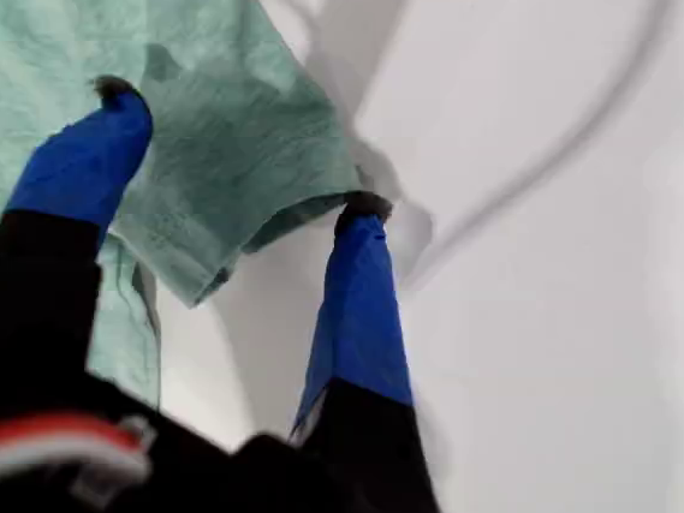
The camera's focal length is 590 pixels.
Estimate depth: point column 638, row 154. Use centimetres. roughly 17.5 cm
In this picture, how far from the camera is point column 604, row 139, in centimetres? roughly 17.6 cm
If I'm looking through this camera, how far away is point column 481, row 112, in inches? roughly 7.1 in
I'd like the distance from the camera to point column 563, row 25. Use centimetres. roughly 16.4 cm
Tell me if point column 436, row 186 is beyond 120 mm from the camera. yes
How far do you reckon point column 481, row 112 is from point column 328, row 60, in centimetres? roughly 5.0 cm
